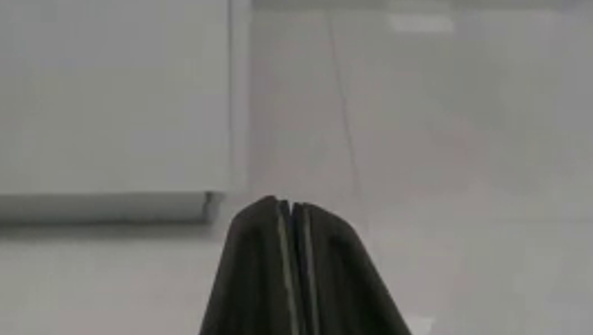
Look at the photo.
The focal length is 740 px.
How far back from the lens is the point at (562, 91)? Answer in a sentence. The point at (562, 91) sits about 1292 millimetres away.
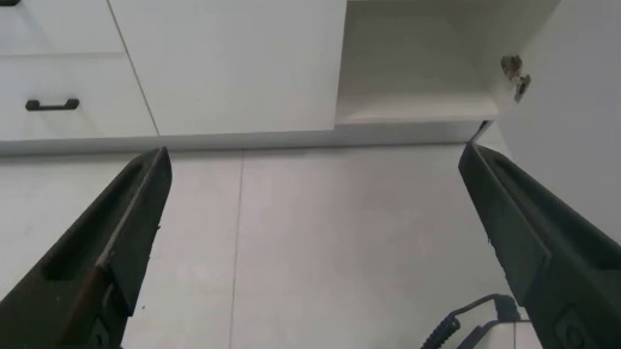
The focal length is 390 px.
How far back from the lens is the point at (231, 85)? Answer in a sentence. The point at (231, 85) sits about 781 millimetres away.
